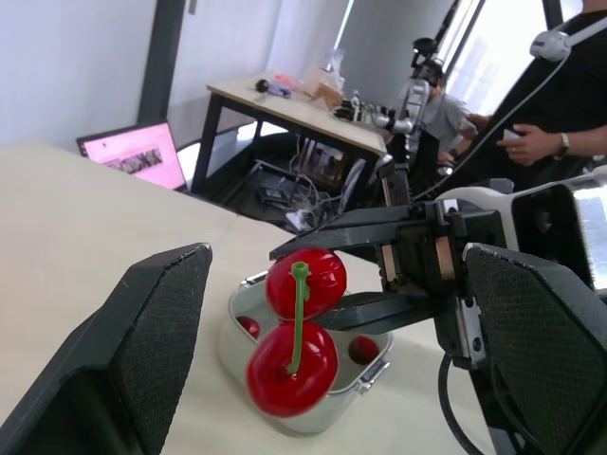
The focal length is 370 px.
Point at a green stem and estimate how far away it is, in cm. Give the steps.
Position in the image: (300, 270)
Edges: (297, 371), (301, 262)
Apparent size = √((301 − 297)² + (371 − 262)²) = 109 px
True size ≈ 3.3 cm
Depth = focal length × true size ÷ apparent size = 370 × 3.3 ÷ 109 = 11.2 cm
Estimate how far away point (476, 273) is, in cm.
9.7
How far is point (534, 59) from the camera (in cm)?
95.8
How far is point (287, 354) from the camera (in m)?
0.114
